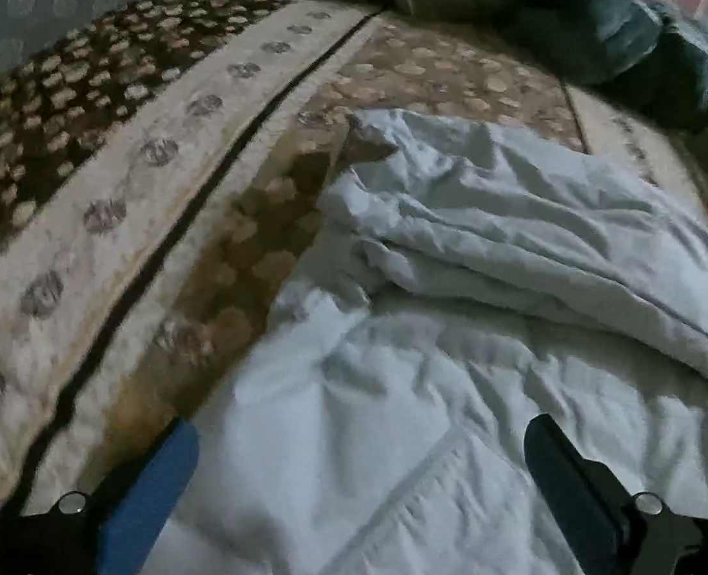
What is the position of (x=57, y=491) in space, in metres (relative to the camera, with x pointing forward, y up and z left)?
(0.169, -0.121, 0.183)

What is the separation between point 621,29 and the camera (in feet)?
1.856

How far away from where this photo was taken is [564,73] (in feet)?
2.257

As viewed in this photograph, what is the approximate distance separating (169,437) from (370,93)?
0.498m

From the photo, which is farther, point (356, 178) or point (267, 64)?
point (267, 64)

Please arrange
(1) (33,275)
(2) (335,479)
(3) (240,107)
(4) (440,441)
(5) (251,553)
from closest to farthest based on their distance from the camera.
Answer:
(5) (251,553) → (2) (335,479) → (4) (440,441) → (1) (33,275) → (3) (240,107)

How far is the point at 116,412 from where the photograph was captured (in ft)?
0.704

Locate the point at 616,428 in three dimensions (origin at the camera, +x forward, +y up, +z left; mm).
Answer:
(201, -87, -167)

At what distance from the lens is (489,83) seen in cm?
55.8

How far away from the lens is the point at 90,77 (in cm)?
47.8

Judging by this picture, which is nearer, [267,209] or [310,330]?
[310,330]

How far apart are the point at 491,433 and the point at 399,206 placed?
14.2 cm

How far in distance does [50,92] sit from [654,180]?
3.279ft

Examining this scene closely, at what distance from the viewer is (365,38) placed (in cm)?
61.5

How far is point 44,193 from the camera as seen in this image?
32.5 cm

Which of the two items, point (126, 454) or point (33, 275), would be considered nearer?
point (126, 454)

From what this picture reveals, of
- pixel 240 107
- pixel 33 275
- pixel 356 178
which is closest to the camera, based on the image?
pixel 356 178

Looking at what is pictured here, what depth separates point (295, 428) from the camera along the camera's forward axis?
0.165 m

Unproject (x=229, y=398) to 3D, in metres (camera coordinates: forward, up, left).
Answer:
(0.164, -0.048, 0.054)

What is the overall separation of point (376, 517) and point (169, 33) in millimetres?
808

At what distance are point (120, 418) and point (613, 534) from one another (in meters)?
0.258

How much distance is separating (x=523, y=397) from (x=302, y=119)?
37.6cm

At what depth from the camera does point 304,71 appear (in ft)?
1.659
